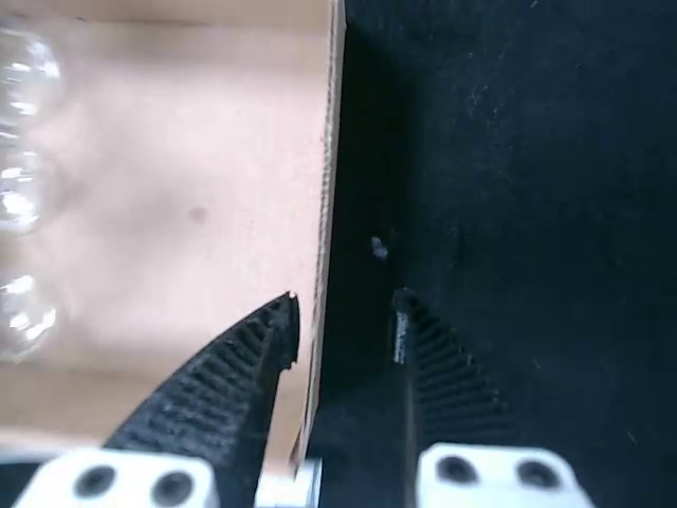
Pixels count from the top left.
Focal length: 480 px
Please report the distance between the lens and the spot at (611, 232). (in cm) approximately 17.5 centimetres
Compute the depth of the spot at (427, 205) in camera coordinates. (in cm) approximately 18.0 centimetres
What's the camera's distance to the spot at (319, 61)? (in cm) approximately 18.0 centimetres
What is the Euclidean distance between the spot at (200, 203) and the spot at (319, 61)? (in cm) approximately 7.1 centimetres
